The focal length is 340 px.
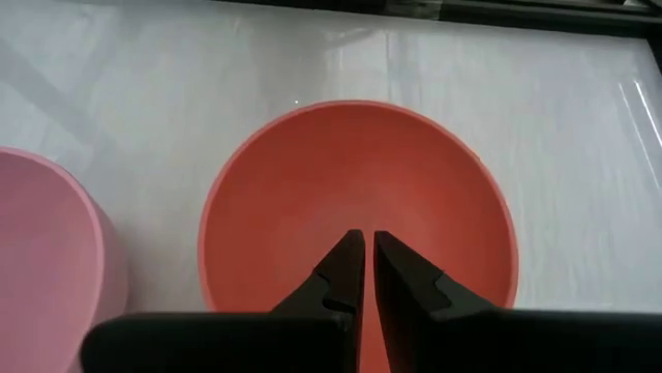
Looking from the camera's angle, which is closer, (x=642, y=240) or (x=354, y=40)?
(x=642, y=240)

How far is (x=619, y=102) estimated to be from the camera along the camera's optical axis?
0.277 meters

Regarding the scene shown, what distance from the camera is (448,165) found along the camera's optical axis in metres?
0.193

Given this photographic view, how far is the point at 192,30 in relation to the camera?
0.970 feet

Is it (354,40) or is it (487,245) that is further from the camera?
(354,40)

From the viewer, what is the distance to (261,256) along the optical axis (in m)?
0.194

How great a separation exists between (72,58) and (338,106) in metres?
0.248

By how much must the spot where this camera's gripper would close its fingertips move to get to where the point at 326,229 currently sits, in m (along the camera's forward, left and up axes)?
(0.111, 0.014, -0.009)

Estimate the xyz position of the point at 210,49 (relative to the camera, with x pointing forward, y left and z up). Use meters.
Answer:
(0.288, 0.104, 0.119)

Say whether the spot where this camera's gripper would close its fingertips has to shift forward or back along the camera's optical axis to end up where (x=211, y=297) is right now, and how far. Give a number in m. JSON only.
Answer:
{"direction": "forward", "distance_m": 0.034}

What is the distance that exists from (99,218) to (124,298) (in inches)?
1.75

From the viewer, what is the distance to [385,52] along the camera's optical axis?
0.961 ft

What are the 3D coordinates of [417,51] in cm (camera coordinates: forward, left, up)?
(29.5, -7.5, 11.9)

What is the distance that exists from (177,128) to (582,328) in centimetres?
27.1

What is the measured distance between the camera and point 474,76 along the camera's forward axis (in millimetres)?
286

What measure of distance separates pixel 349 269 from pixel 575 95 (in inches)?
11.82

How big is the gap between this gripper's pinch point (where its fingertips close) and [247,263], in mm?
93

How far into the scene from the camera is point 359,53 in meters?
0.292

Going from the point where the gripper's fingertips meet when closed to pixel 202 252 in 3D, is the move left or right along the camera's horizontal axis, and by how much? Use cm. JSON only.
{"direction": "left", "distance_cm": 6.9}

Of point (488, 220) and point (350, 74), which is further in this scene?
point (350, 74)

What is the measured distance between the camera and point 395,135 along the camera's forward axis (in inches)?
7.84

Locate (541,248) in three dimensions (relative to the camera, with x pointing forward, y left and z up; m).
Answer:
(0.226, -0.142, -0.041)

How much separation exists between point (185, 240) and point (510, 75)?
11.40 inches

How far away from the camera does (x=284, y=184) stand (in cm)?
20.2

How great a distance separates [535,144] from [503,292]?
0.151 meters
